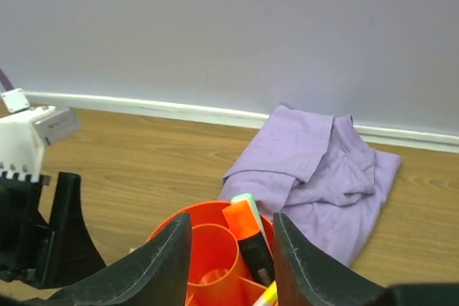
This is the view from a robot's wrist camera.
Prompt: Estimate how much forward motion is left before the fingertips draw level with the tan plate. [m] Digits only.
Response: Can't see any tan plate.

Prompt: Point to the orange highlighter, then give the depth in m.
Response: (x=244, y=221), 0.353 meters

